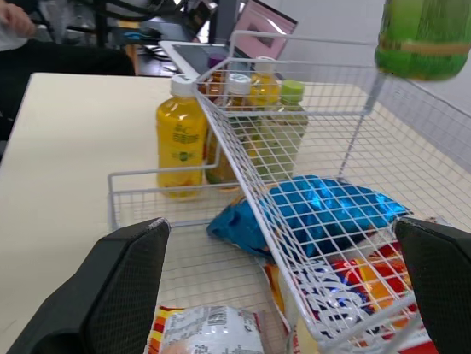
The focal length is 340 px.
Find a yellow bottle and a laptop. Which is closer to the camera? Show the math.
Yellow bottle: at (182, 123), depth: about 36.4 cm
Laptop: at (259, 16), depth: about 120.4 cm
Depths: 36.4 < 120.4
Closer to the camera: yellow bottle
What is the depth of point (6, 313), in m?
0.283
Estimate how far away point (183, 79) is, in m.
0.359
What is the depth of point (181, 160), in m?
0.390
